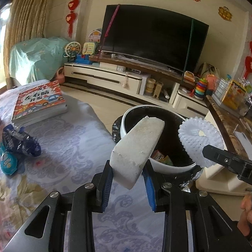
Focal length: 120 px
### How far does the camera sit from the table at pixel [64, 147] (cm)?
22 centimeters

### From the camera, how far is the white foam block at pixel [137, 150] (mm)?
98 millimeters

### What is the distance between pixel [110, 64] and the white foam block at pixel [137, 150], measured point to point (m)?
1.31 meters

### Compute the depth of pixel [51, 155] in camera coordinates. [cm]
20 centimeters

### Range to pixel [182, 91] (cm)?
114 centimeters

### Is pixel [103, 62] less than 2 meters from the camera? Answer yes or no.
Yes

